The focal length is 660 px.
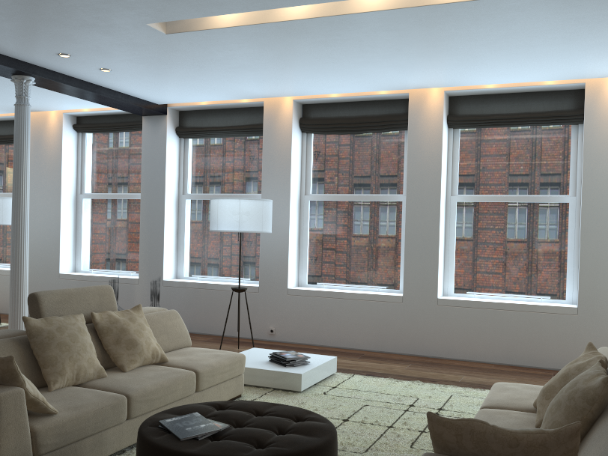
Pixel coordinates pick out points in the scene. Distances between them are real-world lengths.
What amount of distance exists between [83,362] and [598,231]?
5257 millimetres

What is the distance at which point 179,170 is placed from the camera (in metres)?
9.19

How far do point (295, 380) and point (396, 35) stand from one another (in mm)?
2967

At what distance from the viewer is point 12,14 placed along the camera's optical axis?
510 cm

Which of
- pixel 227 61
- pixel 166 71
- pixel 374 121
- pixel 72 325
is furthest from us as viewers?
pixel 374 121

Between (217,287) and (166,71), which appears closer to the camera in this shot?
(166,71)

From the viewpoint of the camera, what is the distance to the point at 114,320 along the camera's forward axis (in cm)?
469

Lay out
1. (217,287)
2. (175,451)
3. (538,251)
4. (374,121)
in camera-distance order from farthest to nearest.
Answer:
(217,287) → (374,121) → (538,251) → (175,451)

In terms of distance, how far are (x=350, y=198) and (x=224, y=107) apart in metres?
2.13

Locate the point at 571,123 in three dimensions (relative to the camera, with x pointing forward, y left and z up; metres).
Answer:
(7.28, -2.89, 1.12)

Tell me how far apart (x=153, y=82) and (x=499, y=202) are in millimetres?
4125

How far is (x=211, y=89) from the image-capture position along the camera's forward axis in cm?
769

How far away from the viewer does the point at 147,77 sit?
23.5 feet

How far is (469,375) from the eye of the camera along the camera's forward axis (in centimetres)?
661

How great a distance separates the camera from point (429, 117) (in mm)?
7562

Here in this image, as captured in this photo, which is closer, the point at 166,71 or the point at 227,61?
the point at 227,61

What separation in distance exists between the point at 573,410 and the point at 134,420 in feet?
8.28

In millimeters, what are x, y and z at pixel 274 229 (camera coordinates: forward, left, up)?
(8265, 370, -19)

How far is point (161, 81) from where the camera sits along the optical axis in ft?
24.0

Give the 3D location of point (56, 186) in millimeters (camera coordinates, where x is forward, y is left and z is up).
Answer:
(9594, 3602, 610)

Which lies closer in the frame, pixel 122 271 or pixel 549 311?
pixel 549 311

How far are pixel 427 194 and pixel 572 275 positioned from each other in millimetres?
1792

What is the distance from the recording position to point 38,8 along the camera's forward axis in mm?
4949
